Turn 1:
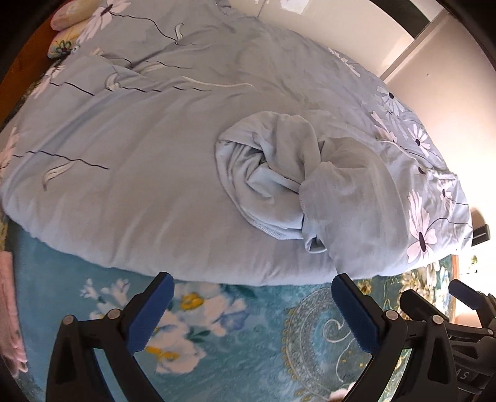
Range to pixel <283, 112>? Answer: 31.7 cm.
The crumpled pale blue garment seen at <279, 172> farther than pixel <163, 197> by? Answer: 3.5 cm.
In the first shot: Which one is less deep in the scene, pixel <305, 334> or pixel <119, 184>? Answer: Pixel <119, 184>.
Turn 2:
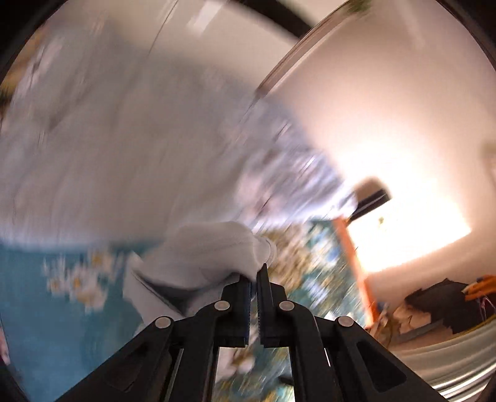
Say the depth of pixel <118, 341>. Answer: 26.4 cm.
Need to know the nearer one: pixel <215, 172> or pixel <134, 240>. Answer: Pixel <134, 240>.
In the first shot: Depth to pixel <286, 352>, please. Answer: 22.4 cm.
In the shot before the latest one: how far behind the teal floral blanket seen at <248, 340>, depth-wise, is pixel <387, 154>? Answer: 15.0 cm.
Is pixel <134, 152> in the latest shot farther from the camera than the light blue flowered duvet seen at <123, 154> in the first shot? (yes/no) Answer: Yes.
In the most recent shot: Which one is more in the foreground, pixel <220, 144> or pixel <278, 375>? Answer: Pixel <278, 375>.
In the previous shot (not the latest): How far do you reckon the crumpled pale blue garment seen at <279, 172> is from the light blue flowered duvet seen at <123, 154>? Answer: 21.1 cm.
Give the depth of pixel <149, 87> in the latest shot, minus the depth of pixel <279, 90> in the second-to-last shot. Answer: 26.7 cm.
